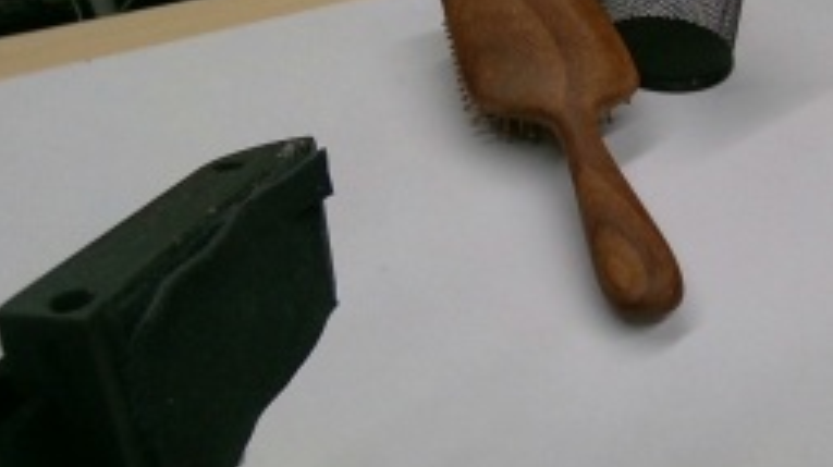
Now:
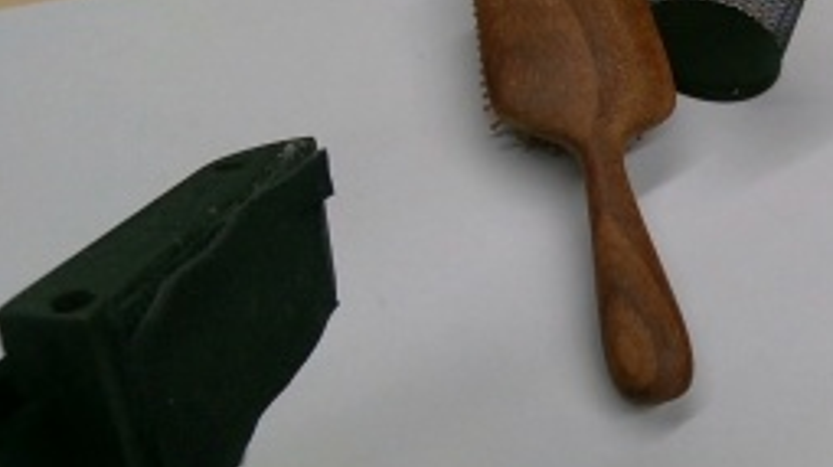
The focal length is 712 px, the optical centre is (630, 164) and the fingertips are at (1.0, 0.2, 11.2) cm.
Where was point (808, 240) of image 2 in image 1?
[778, 190]
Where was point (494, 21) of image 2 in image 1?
[466, 31]
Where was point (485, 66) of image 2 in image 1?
[461, 70]
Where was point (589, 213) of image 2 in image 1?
[571, 176]
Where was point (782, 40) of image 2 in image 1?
[729, 38]
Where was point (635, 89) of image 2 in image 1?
[600, 69]
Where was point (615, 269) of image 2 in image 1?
[599, 207]
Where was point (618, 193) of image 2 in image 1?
[595, 150]
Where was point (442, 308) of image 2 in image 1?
[441, 269]
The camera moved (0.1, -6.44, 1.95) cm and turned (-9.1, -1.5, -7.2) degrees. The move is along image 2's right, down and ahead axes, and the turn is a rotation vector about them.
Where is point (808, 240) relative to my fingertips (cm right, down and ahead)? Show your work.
In image 1: (778, 190)
Lens distortion: small
Corrected for the turn = (778, 190) rotated by (9.1, 1.5, 7.2) degrees = (801, 96)
Disparity in y = 96 - 240 = -144 px
Pixels from centre = 96 - 164 = -68 px
Depth = (focal length * move down - pixels from centre * move ahead) / disparity = (712 * (-6.44) - (-68) * 1.95) / (-144) = (-4585.28 - (-132.6)) / (-144) = -4452.68 / (-144) = 30.9 cm
Right of the camera = (x - centre x) * depth / focal length = (808 - 630) * 30.9 / 712 = 7.7 cm
Down from the camera = (y - centre y) * depth / focal length = (240 - 164) * 30.9 / 712 = 3.3 cm
From the fingertips = (right, down, depth) - fingertips = (7.7, 3.3, 30.9) - (1.0, 0.2, 11.2) = (6.7, 3.1, 19.7) cm
Between the fingers? no
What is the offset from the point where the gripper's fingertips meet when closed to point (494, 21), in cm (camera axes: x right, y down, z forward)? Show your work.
In image 1: (466, 31)
Lens distortion: small
Corrected for the turn = (466, 31) rotated by (9.1, 1.5, 7.2) degrees = (504, -109)
Disparity in y = -109 - 21 = -130 px
Pixels from centre = -109 - 164 = -273 px
Depth = (focal length * move down - pixels from centre * move ahead) / disparity = (712 * (-6.44) - (-273) * 1.95) / (-130) = (-4585.28 - (-532.35)) / (-130) = -4052.93 / (-130) = 31.2 cm
Right of the camera = (x - centre x) * depth / focal length = (494 - 630) * 31.2 / 712 = -6.0 cm
Down from the camera = (y - centre y) * depth / focal length = (21 - 164) * 31.2 / 712 = -6.3 cm
From the fingertips = (right, down, depth) - fingertips = (-6.0, -6.3, 31.2) - (1.0, 0.2, 11.2) = (-7.0, -6.5, 20.0) cm
Between the fingers? no
